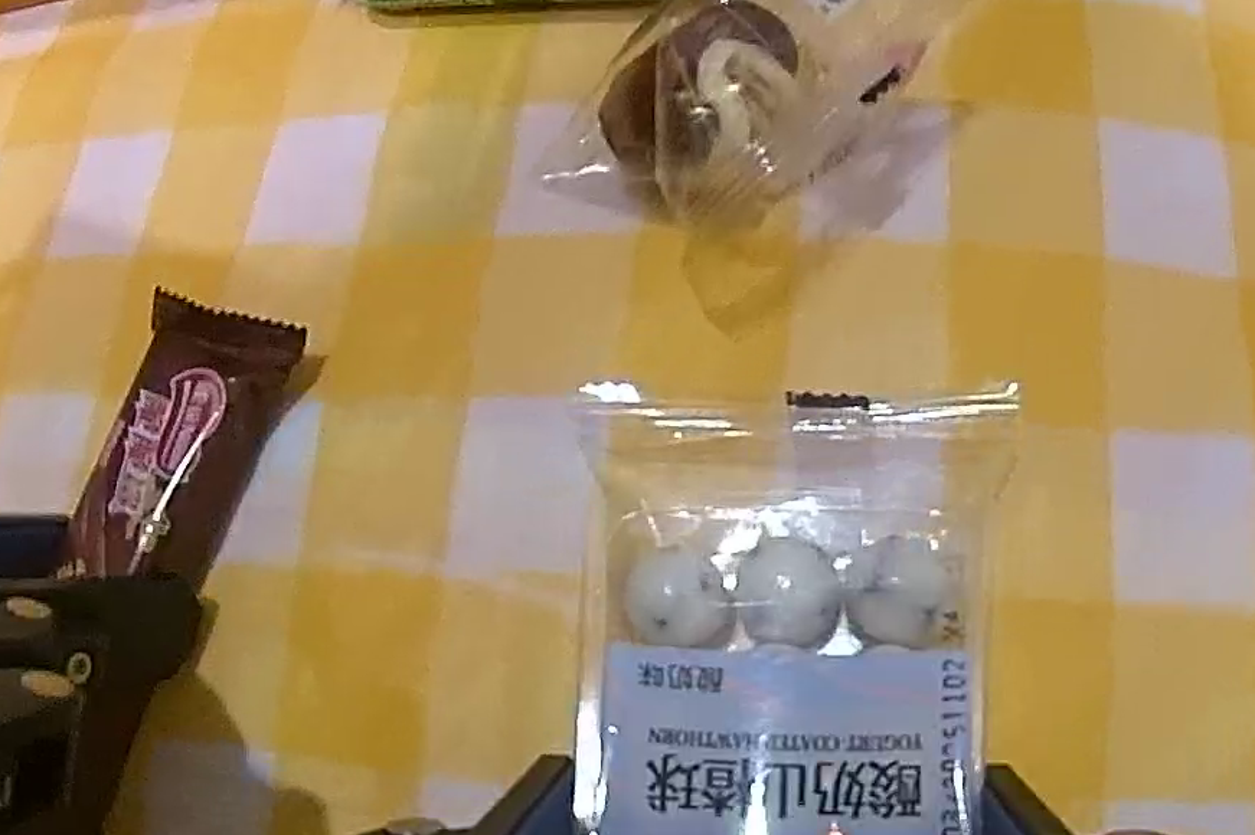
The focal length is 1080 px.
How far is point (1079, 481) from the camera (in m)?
0.177
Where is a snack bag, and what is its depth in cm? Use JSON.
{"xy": [781, 716], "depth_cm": 13.7}
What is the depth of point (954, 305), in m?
0.185
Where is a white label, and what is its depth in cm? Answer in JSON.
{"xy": [781, 786], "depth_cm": 13.4}
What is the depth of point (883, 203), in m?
0.190
